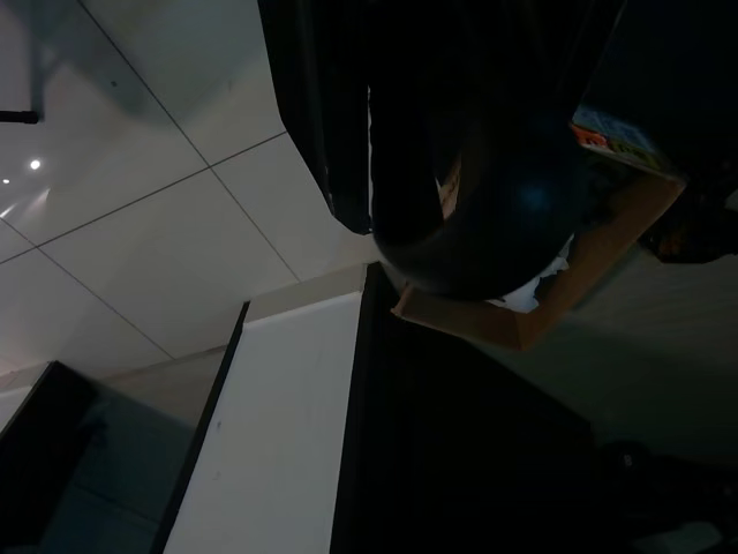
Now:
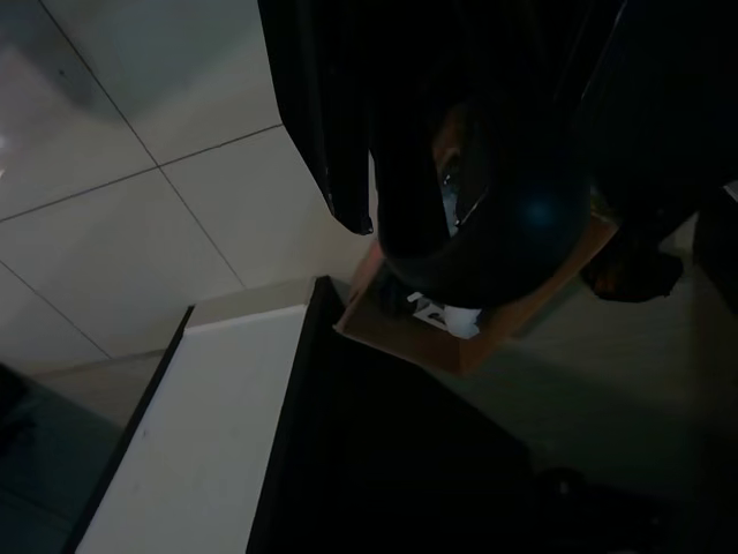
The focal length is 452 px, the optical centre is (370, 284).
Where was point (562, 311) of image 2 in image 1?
[621, 278]
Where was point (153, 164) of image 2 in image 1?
[205, 165]
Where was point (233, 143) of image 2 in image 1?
[280, 137]
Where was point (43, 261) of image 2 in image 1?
[105, 269]
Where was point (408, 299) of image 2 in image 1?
hidden
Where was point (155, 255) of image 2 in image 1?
[209, 254]
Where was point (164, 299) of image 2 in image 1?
[220, 297]
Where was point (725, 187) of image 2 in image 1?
out of view
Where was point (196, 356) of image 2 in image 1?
[257, 349]
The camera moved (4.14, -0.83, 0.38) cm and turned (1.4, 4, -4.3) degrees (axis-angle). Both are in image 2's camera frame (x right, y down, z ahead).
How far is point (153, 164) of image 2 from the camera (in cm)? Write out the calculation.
In image 1: (205, 165)
Lens distortion: small
Corrected for the turn = (205, 165) rotated by (-1.4, -4, 4.3) degrees = (179, 160)
Shift in x = 179 - 153 = 26 px
Pixels from centre = 179 - 370 = -191 px
Depth = (focal length * move right - pixels from centre * move ahead) / shift = (452 * 4.14 - (-191) * 0.38) / 26 = (1871.28 - (-72.58)) / 26 = 1943.86 / 26 = 74.8 cm
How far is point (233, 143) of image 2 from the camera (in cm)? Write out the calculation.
In image 1: (280, 137)
Lens distortion: small
Corrected for the turn = (280, 137) rotated by (-1.4, -4, 4.3) degrees = (259, 139)
Shift in x = 259 - 233 = 26 px
Pixels from centre = 259 - 370 = -111 px
Depth = (focal length * move right - pixels from centre * move ahead) / shift = (452 * 4.14 - (-111) * 0.38) / 26 = (1871.28 - (-42.18)) / 26 = 1913.46 / 26 = 73.6 cm
